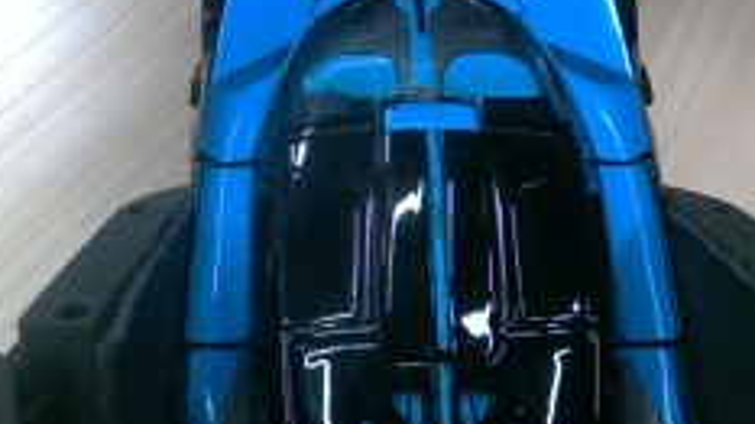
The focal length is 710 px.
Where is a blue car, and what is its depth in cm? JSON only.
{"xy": [432, 422], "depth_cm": 7.3}
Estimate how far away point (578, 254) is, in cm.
7.9
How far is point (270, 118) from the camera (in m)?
0.087
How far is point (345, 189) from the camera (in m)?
0.081
